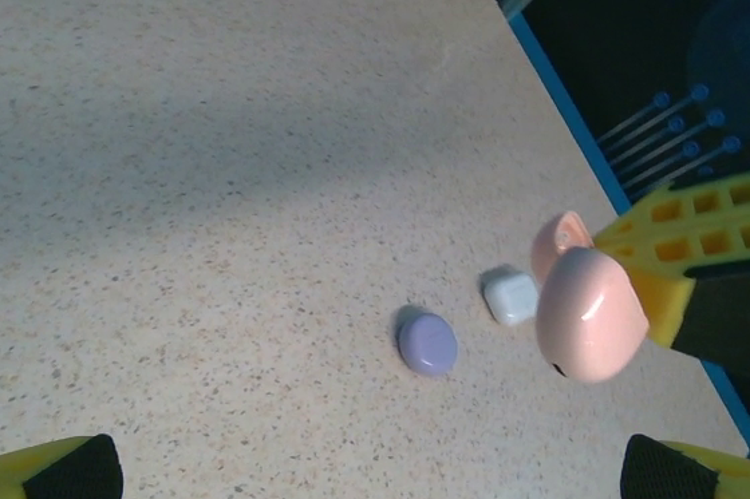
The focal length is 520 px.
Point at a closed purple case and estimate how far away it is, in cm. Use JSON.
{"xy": [427, 343], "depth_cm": 39.2}
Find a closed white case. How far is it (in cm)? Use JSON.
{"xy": [510, 296], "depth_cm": 46.2}
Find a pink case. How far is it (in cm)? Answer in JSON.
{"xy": [588, 313], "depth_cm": 15.1}
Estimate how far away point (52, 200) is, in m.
0.307
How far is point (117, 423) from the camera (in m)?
0.281
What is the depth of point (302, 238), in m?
0.392
